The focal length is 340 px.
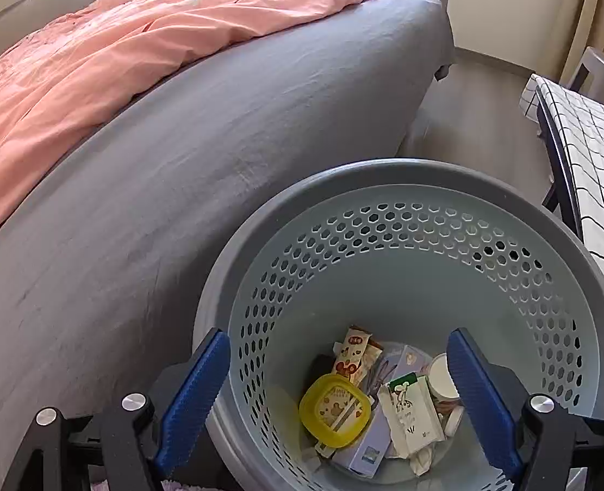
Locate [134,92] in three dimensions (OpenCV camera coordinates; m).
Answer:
(-0.186, -0.165, 0.304)

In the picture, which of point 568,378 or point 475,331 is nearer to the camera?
point 568,378

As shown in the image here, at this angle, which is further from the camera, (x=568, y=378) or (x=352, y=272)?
(x=352, y=272)

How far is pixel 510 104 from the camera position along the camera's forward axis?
1.28 meters

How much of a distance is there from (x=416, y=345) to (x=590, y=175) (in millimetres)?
277

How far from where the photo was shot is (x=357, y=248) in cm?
29.5

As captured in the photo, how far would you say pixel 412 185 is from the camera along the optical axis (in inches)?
9.93

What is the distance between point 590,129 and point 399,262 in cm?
35.3

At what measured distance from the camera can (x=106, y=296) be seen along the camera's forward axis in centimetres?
18.7

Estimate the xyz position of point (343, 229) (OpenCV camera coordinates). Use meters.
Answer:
(0.035, -0.013, 0.276)

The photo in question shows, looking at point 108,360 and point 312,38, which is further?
point 312,38

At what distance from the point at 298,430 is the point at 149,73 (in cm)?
41.8

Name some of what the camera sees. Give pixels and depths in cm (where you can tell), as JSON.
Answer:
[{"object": "perforated grey basket", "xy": [408, 275], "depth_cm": 31.6}, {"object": "bed", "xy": [184, 145], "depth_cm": 26.2}, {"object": "snack wrapper", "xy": [353, 354], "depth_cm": 34.7}, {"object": "yellow lid", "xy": [335, 408], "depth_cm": 32.6}, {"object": "small round white cup", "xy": [439, 373]}]

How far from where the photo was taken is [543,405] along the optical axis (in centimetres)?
5.9

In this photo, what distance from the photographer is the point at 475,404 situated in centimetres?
7.8

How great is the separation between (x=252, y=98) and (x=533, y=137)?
1.34m

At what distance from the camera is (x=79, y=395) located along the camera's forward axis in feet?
0.51

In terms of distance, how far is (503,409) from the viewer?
64 millimetres
